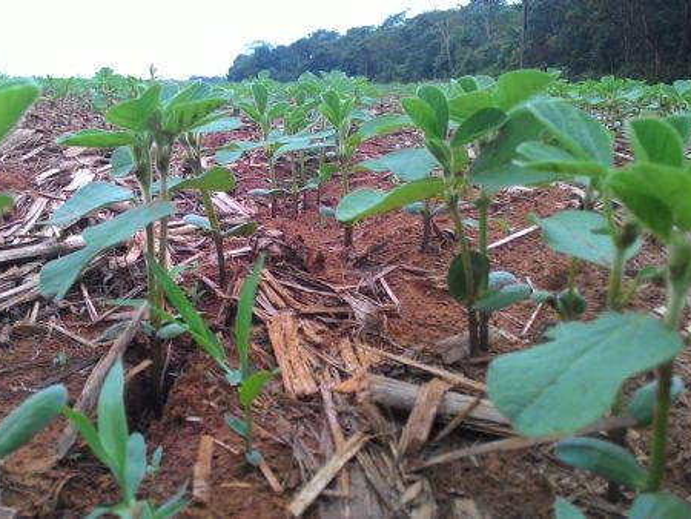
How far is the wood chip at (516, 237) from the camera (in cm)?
38.8
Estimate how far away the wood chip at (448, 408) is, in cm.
21.6
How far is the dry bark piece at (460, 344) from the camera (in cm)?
25.2
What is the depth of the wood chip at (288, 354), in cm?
25.9
